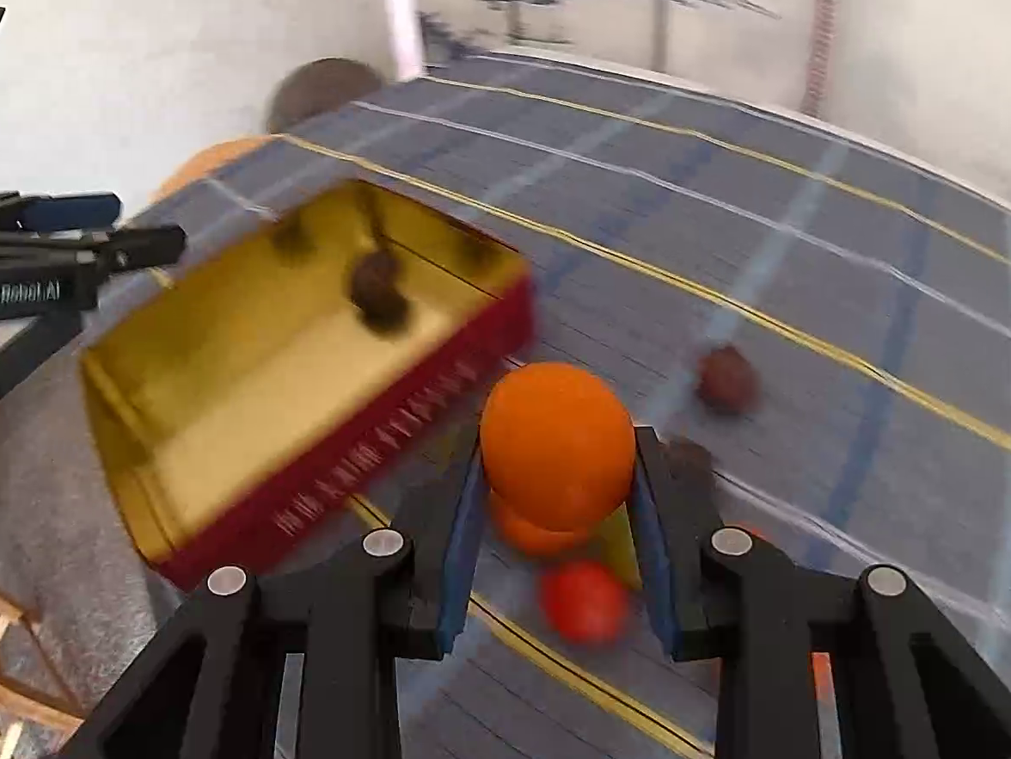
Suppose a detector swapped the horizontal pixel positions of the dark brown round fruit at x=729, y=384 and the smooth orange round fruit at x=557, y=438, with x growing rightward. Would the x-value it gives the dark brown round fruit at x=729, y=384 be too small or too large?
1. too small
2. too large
1
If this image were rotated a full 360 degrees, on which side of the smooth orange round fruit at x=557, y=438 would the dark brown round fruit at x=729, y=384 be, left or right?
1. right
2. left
1
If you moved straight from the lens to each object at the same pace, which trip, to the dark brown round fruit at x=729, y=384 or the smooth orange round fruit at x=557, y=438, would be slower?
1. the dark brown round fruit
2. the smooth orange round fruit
1
